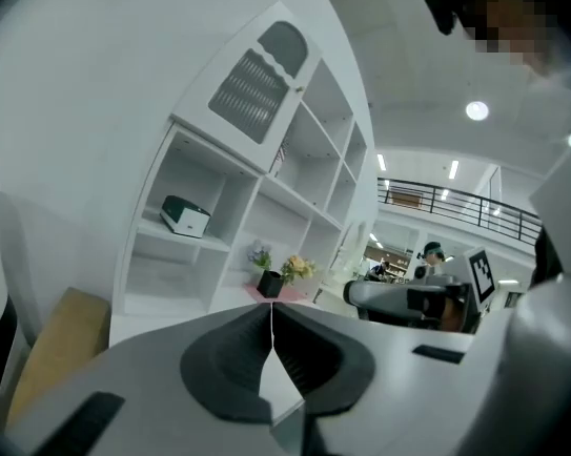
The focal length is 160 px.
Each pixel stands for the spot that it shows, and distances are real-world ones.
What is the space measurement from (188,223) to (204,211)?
0.181ft

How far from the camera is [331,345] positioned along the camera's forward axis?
6.1 centimetres

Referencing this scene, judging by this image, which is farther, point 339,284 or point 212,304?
point 339,284

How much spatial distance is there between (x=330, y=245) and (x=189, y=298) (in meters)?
0.850

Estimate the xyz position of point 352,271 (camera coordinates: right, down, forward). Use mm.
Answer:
(961, 615, 2134)

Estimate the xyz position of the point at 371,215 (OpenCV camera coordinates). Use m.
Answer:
(1.330, -0.188, 2.302)

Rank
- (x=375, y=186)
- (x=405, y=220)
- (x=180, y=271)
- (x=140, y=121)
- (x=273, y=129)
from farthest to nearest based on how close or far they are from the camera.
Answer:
(x=405, y=220) → (x=375, y=186) → (x=180, y=271) → (x=273, y=129) → (x=140, y=121)

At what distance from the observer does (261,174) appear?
470 millimetres

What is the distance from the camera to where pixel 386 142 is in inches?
152.82

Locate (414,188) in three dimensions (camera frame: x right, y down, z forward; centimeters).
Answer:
(371.6, -113.0, 384.4)

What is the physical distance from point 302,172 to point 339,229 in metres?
0.421

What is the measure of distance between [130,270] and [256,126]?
0.651 m

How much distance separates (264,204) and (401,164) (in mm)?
5397

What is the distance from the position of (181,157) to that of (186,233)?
1.034 feet

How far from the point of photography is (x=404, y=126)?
3.453 meters

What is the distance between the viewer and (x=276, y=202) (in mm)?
871

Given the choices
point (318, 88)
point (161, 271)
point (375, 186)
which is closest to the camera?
point (161, 271)

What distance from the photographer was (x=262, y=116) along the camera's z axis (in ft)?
1.312

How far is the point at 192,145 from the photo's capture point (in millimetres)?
347

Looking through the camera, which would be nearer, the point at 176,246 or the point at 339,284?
the point at 176,246

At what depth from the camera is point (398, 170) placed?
431.2 centimetres

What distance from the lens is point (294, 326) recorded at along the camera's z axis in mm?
84

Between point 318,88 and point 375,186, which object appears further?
point 375,186
